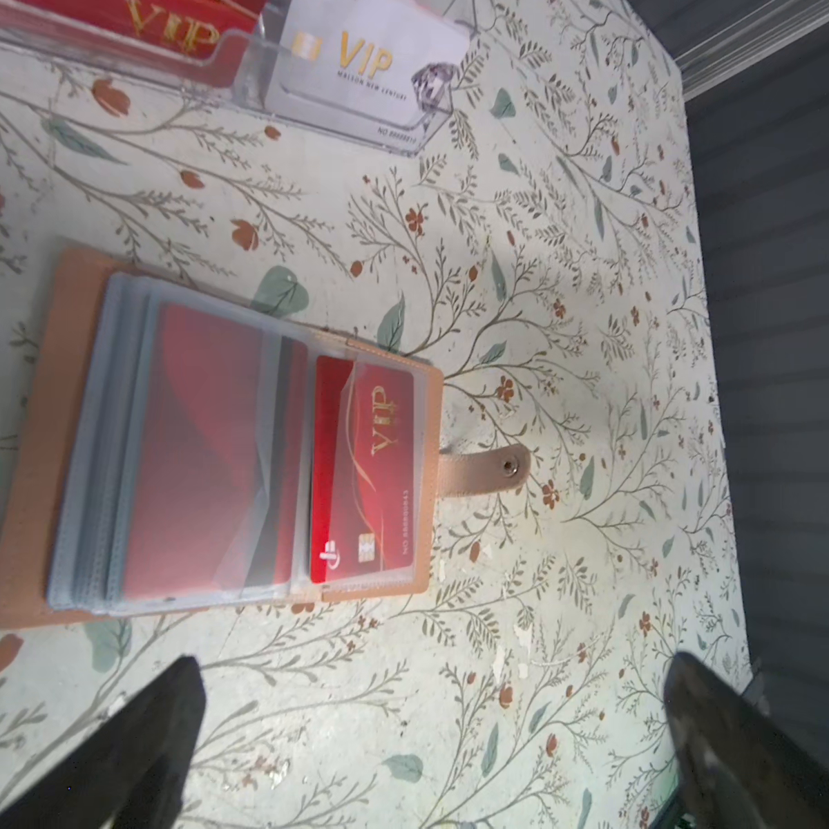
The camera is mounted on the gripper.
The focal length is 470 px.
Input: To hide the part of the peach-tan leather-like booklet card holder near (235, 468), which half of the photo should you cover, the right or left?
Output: Left.
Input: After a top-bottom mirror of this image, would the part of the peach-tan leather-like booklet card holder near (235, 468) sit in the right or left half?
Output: Left.
